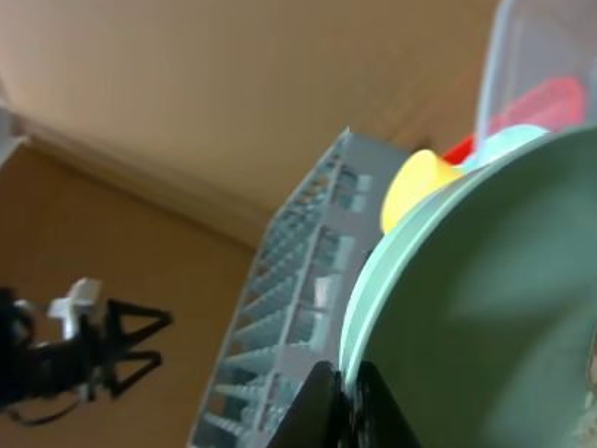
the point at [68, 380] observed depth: 54.5 cm
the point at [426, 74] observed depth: 66.7 cm
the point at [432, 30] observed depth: 59.5 cm
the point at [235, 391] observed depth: 81.6 cm
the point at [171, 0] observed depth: 69.4 cm
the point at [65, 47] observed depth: 87.8 cm
